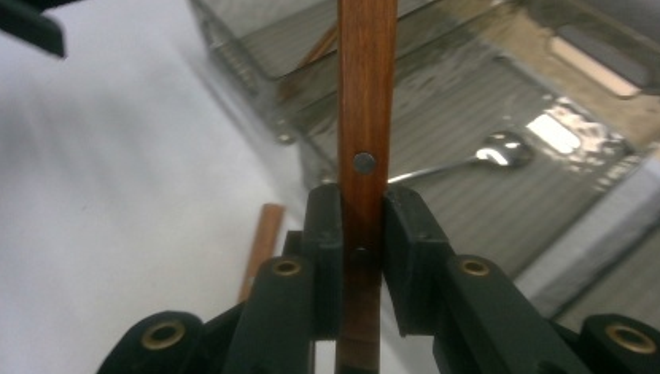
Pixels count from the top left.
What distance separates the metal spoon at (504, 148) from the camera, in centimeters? 29.8 centimeters
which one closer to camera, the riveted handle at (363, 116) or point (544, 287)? the riveted handle at (363, 116)
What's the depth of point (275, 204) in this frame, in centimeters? 27.3 centimeters
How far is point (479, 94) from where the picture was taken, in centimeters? 33.2 centimeters
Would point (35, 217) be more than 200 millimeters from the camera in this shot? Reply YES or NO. YES
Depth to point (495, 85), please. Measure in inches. 13.3 inches
